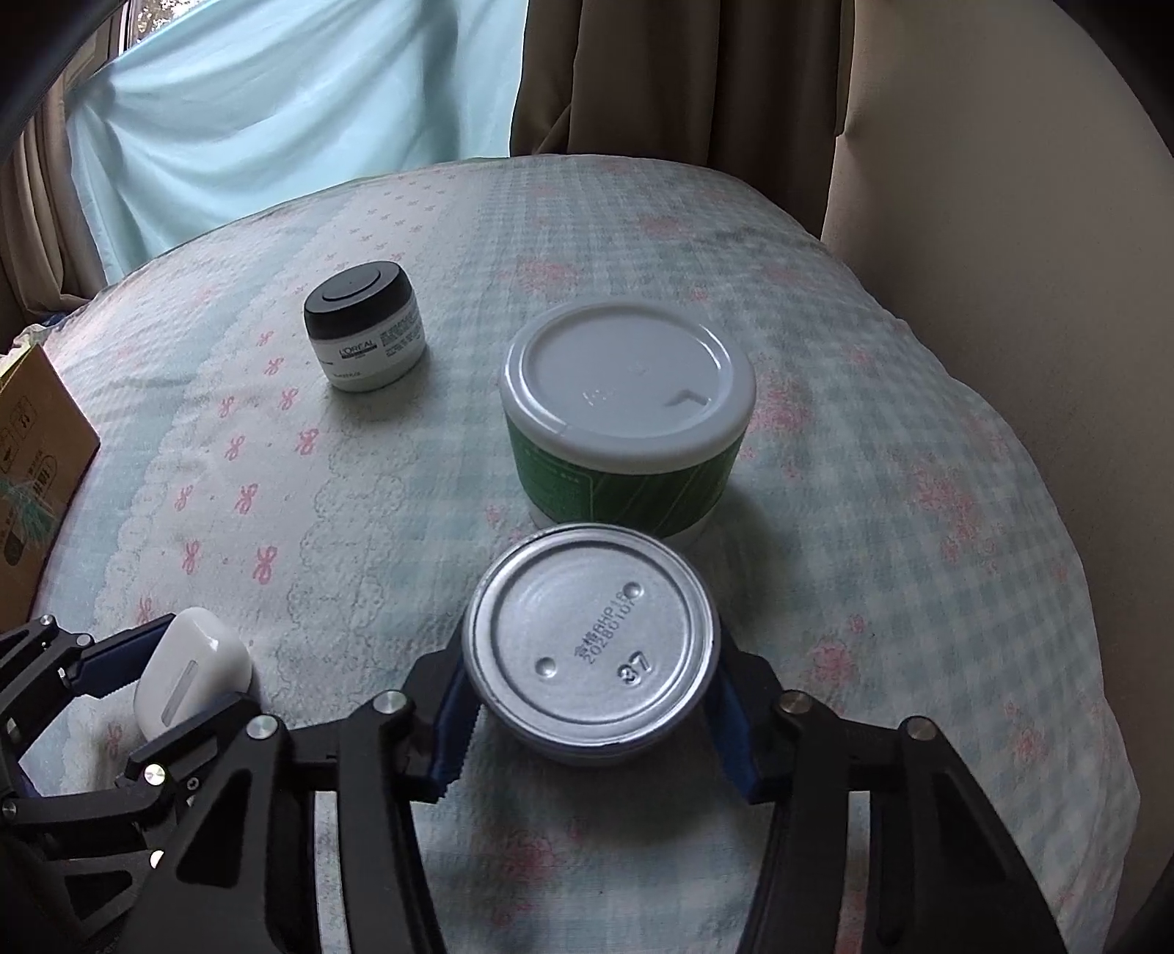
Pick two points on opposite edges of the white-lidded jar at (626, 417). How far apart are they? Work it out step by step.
True size ≈ 6.1 cm
Edge pixels: (502, 400), (743, 433)
Size in pixels = sqrt((743 - 502)^2 + (433 - 400)^2) = 243 px
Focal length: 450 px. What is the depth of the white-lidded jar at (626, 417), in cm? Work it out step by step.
Depth = focal length * true size / size in pixels = 450 * 6.1 / 243 = 11.3 cm
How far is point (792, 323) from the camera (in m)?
0.220
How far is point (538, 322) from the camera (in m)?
0.123
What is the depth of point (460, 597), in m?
0.133
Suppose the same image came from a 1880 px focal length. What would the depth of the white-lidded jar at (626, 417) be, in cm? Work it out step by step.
Depth = focal length * true size / size in pixels = 1880 * 6.1 / 243 = 47.2 cm
